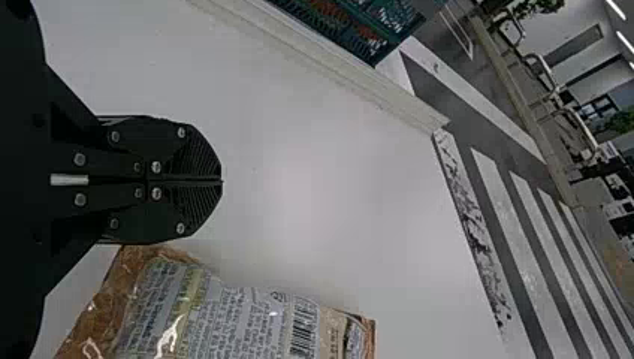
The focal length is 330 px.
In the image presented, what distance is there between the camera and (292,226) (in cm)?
30.3

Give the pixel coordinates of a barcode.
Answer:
(302,329)

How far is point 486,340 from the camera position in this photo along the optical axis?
425 mm

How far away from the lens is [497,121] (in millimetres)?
4544

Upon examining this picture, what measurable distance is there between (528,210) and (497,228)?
120.7cm

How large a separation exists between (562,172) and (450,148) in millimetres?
4014

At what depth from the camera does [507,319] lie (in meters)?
2.145

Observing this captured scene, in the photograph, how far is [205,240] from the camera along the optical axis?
0.801ft

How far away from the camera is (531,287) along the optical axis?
2.647 m

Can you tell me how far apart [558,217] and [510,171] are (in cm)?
132.1

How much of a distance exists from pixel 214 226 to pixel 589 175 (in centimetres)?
763.2

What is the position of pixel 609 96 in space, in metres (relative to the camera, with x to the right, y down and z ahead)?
(10.846, -3.084, 12.167)

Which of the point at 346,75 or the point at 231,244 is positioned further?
the point at 346,75

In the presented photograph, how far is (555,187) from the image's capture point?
5222mm

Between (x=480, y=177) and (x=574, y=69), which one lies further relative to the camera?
(x=574, y=69)

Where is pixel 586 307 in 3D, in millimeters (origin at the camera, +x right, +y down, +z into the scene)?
(2816, 1377, 3425)

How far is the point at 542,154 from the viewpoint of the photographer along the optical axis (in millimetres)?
5747

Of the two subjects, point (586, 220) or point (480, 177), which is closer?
point (480, 177)
